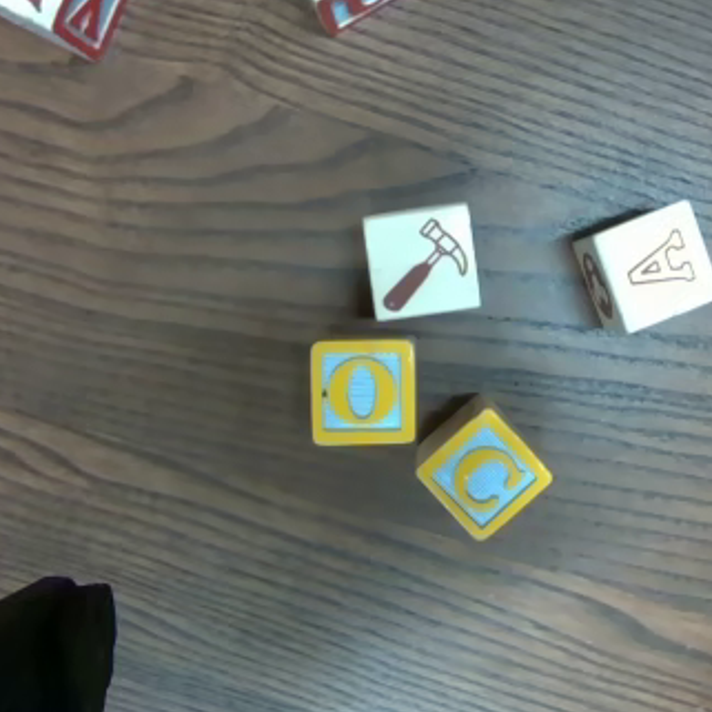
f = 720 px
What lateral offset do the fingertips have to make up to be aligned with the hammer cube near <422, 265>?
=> Left: 0.5 centimetres
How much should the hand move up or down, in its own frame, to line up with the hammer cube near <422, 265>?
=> Up: 0.9 centimetres
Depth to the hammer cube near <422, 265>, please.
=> 20.4 centimetres
